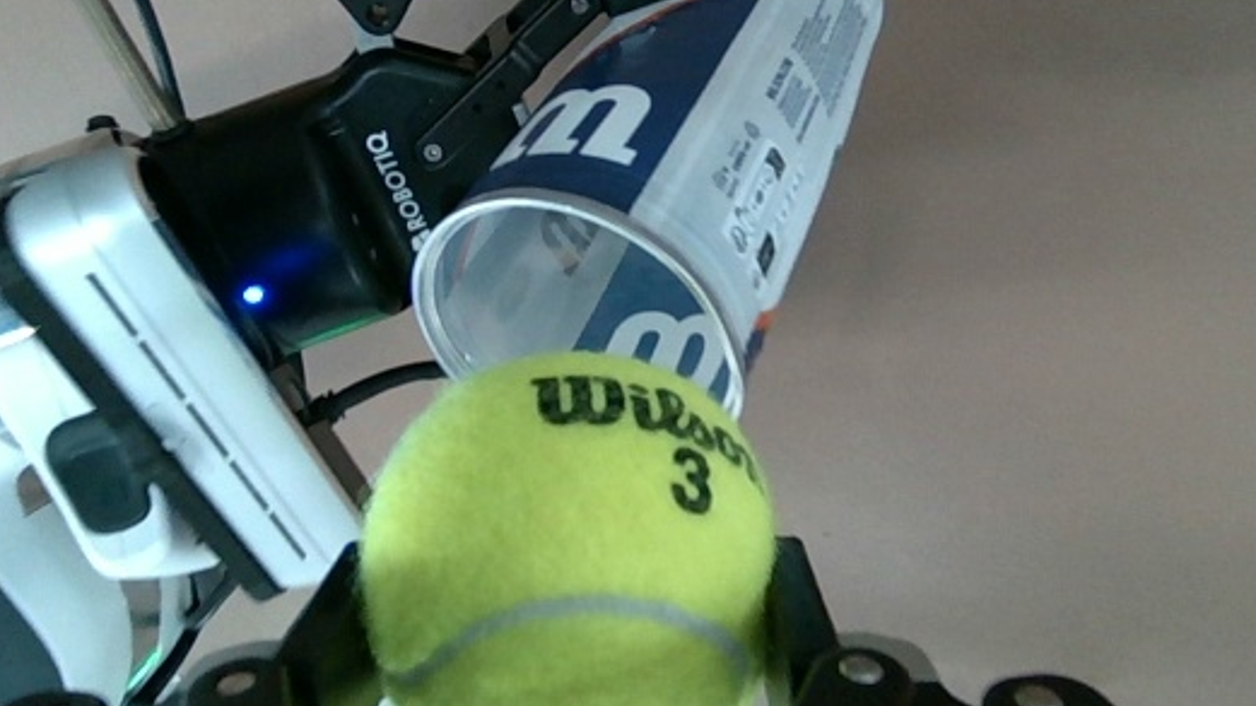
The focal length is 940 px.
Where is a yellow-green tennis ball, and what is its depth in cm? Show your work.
Pixel: (567, 548)
Edge pixels: (365, 580), (767, 580)
Apparent size = 767 - 365 = 402 px
Actual size ≈ 5.8 cm
Depth = focal length · actual size / apparent size = 940 · 5.8 / 402 = 13.6 cm
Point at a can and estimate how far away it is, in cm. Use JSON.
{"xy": [637, 222], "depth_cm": 16.5}
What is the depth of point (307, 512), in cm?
21.2
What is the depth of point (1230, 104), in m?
0.308
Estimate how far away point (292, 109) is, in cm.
24.6
